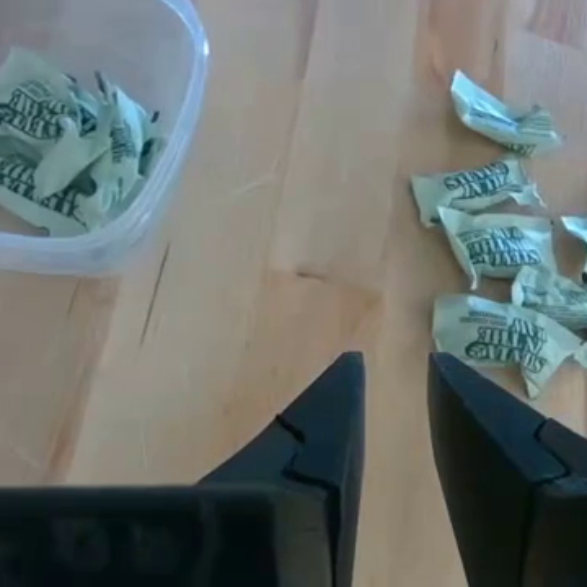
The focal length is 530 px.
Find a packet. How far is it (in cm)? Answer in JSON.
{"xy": [493, 333], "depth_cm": 19.0}
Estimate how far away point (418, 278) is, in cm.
20.3
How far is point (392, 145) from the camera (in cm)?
21.4
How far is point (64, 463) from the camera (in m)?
0.156
